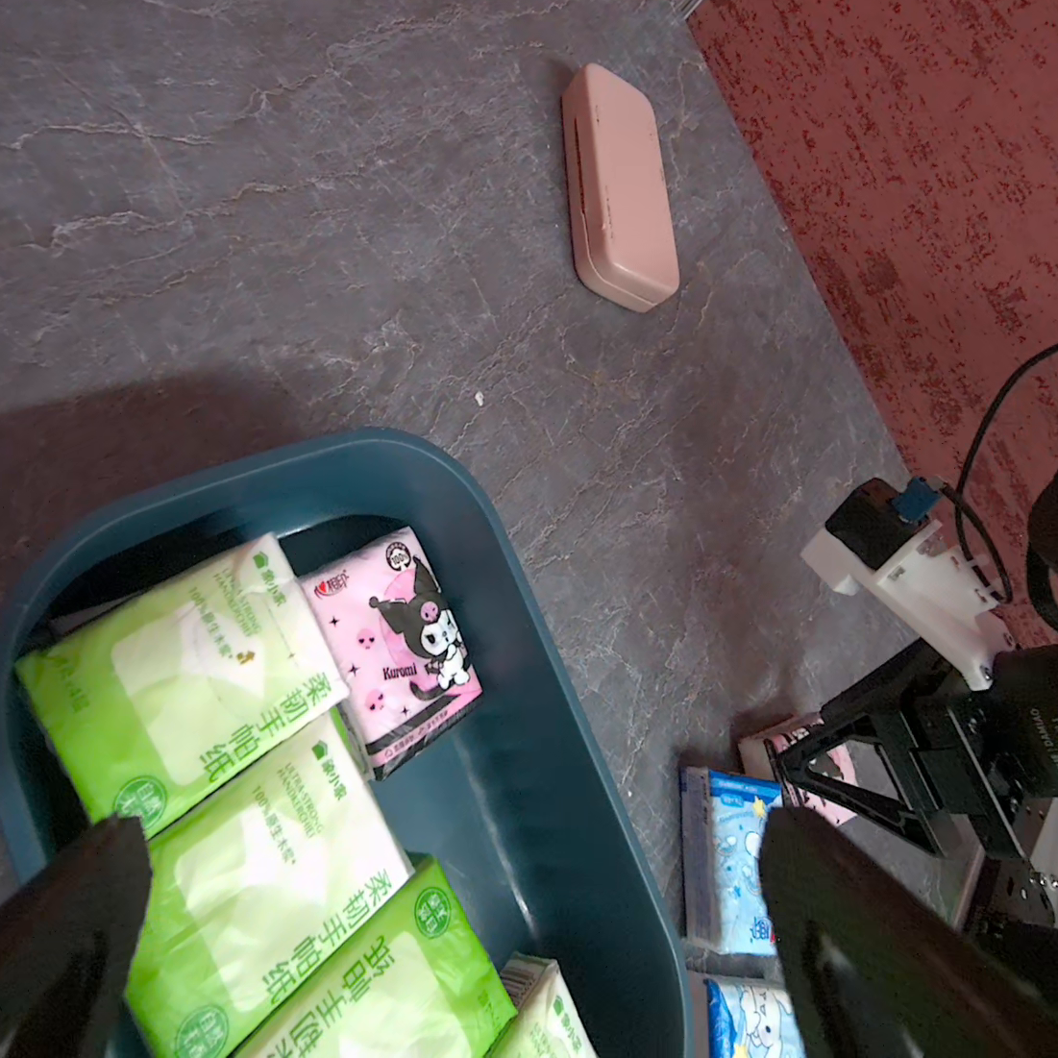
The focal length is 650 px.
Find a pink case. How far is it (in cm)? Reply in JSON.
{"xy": [627, 262], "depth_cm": 40.6}
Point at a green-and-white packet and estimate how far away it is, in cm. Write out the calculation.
Location: (197, 676)
Edge pixels: (139, 595), (233, 775)
Size in pixels = sqrt((233 - 139)**2 + (775 - 595)**2) = 203 px
Real size ~ 5.2 cm
Depth = focal length * real size / size in pixels = 650 * 5.2 / 203 = 16.7 cm
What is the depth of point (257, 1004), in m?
0.164
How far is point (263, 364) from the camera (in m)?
0.283
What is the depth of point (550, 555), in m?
0.341
